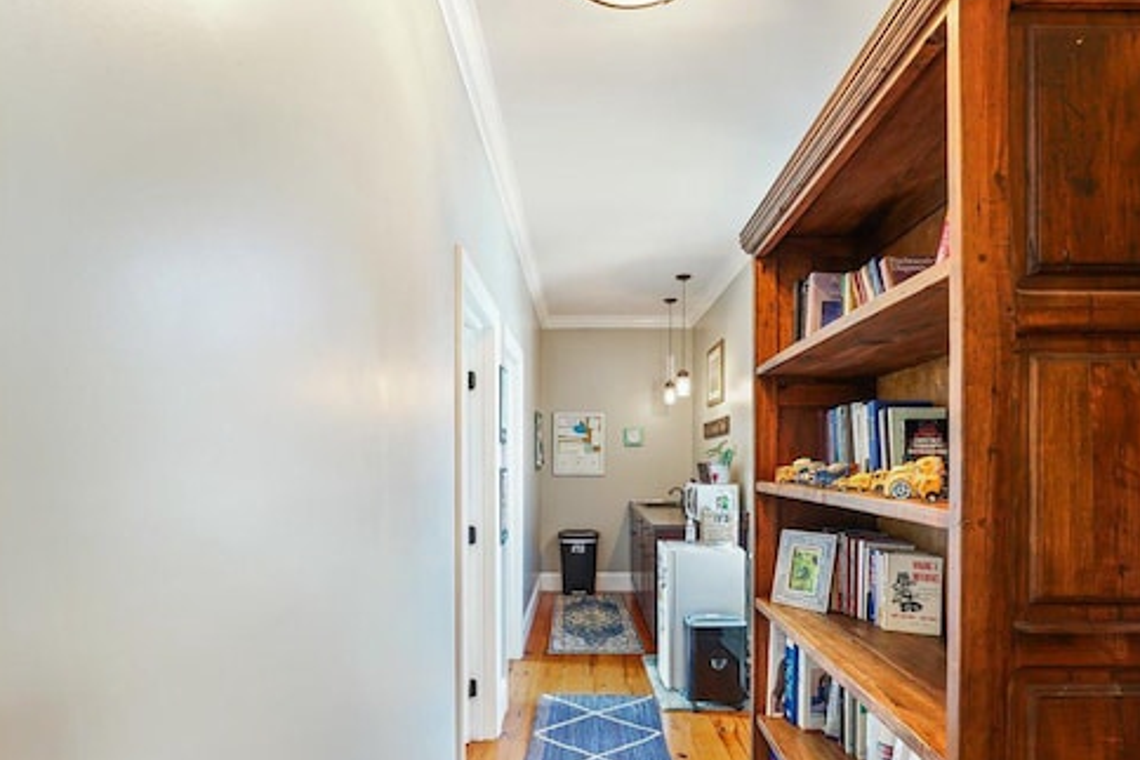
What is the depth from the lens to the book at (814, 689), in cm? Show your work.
Edges: (804, 649), (803, 729)
Actual span across the line of sight ≈ 23.6 cm
Span in the image = √((804 - 803)² + (729 - 649)²) = 80 px
Focal length ≈ 650 px
Distance from the camera = focal length · actual span / span in the image = 650 · 23.6 / 80 = 191.8 cm
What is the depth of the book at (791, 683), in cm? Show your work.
Edges: (791, 642), (789, 721)
Actual span across the line of sight ≈ 24.4 cm
Span in the image = √((791 - 789)² + (721 - 642)²) = 79 px
Distance from the camera = focal length · actual span / span in the image = 650 · 24.4 / 79 = 200.8 cm
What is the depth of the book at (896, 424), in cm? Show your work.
Edges: (887, 401), (887, 467)
Actual span across the line of sight ≈ 16.9 cm
Span in the image = 467 - 401 = 66 px
Distance from the camera = focal length · actual span / span in the image = 650 · 16.9 / 66 = 166.4 cm
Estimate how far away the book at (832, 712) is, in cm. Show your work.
Edges: (835, 679), (832, 739)
Actual span across the line of sight ≈ 17.1 cm
Span in the image = √((835 - 832)² + (739 - 679)²) = 60 px
Distance from the camera = focal length · actual span / span in the image = 650 · 17.1 / 60 = 185.3 cm
